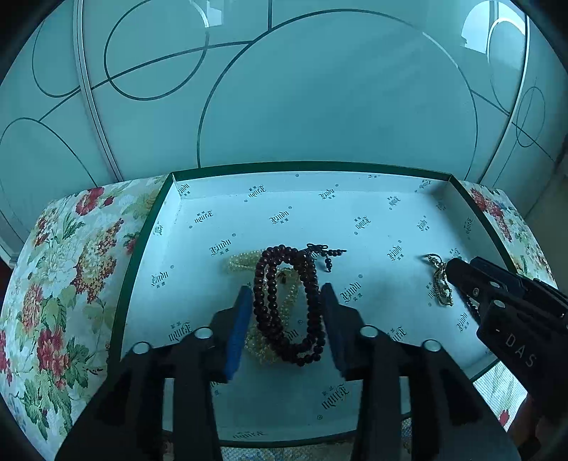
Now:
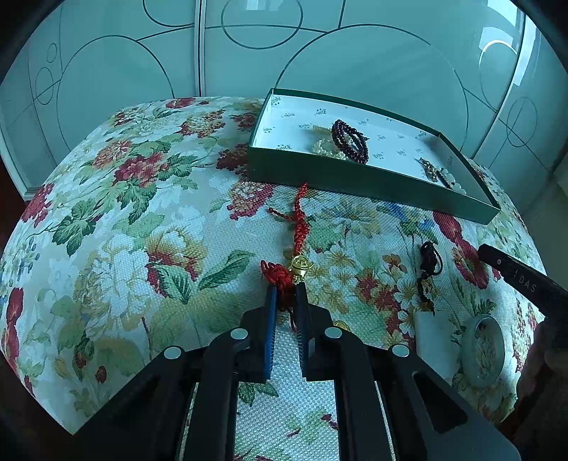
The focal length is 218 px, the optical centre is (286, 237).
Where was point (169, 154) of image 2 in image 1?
[67, 336]
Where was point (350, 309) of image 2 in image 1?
out of view
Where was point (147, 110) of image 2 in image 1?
[60, 217]
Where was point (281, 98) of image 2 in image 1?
[191, 184]
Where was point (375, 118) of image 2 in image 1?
[350, 180]
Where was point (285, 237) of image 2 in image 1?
out of view
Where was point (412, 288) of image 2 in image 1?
out of view
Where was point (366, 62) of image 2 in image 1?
[325, 76]
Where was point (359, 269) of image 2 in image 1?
out of view
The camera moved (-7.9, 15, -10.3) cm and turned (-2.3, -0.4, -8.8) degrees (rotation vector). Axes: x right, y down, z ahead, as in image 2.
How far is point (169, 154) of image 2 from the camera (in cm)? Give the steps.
Match in image 1: (67, 336)
Lens distortion: too large to triangulate
Estimated depth ≈ 21.1 cm
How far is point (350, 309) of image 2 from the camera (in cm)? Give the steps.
Match in image 1: out of view, so can't triangulate
Estimated depth ≈ 13.3 cm
